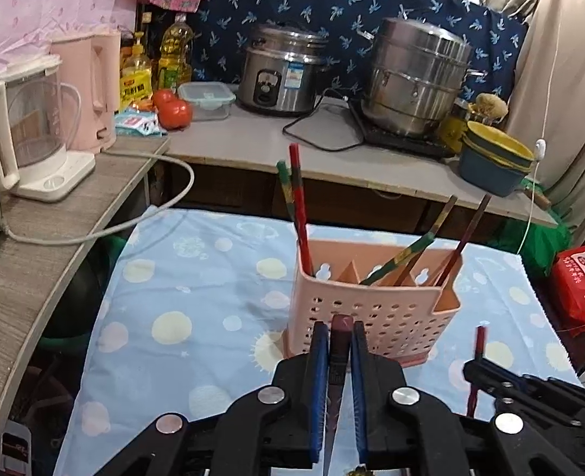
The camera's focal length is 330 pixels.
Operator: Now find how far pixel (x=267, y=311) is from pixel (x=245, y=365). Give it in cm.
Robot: 8.8 cm
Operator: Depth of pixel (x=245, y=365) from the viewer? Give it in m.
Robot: 0.366 m
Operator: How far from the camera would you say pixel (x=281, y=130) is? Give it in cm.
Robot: 86.7 cm
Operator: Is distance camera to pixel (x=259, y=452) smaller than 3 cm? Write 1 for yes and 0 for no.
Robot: 0
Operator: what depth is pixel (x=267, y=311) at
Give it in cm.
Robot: 43.4 cm
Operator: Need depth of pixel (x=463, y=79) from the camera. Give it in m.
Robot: 0.770 m
